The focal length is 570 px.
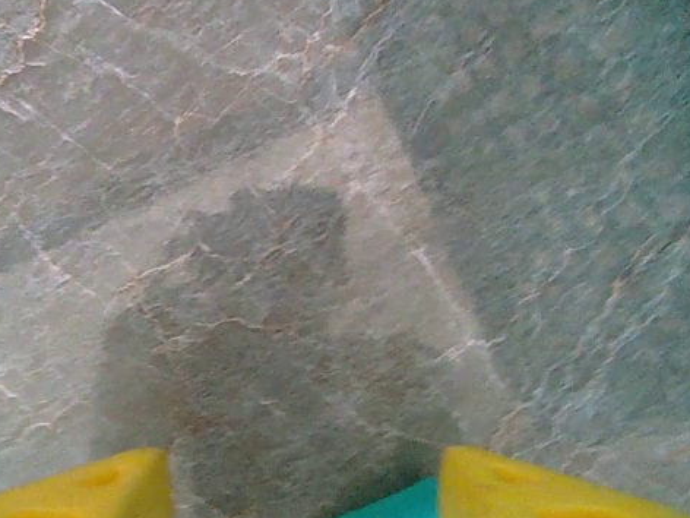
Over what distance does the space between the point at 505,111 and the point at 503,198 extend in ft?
0.055

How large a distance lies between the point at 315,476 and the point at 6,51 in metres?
0.098

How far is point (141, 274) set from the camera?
10.4 cm

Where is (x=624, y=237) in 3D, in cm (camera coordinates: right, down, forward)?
(5.5, -0.4, 11.7)

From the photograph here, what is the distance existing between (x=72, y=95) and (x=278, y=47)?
39mm

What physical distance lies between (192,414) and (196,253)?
30 millimetres

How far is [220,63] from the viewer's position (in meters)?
0.105

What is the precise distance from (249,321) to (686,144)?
3.67 inches

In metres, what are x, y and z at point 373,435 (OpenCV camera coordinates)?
(0.005, 0.034, 0.111)

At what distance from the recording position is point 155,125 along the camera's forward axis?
103mm

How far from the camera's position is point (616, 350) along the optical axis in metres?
0.117

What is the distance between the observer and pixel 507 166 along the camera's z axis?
113 mm

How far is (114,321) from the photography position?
0.103 metres

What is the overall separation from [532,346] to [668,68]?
0.061 metres

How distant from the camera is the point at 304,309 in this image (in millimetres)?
108

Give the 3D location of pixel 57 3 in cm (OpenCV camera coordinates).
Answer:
(-5.3, -4.7, 10.0)

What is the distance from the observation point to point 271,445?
10.8cm

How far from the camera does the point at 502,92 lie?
0.112m
